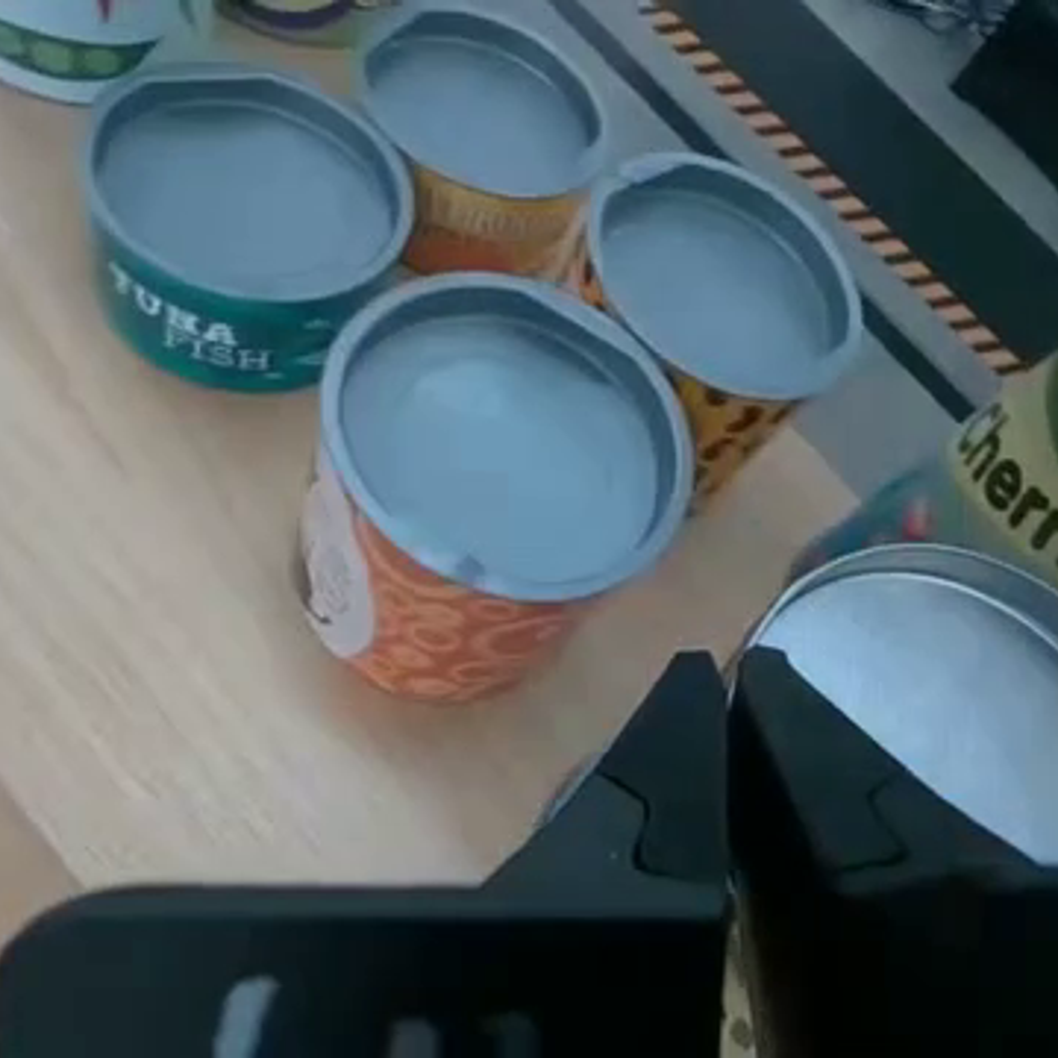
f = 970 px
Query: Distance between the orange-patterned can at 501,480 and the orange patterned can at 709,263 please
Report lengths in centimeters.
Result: 7.4
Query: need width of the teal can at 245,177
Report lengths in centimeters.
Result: 6.0
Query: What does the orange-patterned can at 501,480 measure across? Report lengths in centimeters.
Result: 6.1
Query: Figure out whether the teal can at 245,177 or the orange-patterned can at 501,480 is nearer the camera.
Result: orange-patterned can
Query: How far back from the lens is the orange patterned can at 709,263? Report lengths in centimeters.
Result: 20.1
